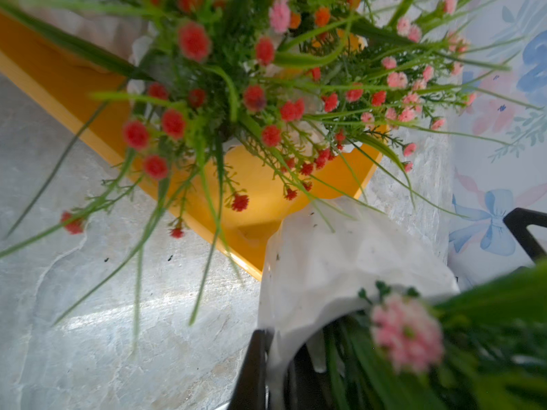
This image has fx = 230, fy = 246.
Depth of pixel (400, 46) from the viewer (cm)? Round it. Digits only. 14
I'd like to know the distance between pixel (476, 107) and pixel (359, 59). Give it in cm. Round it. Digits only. 60
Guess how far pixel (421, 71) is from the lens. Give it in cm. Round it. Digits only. 15
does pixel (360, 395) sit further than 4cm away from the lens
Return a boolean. true
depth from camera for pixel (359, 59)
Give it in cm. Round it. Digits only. 14
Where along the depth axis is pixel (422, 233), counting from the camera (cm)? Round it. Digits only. 48
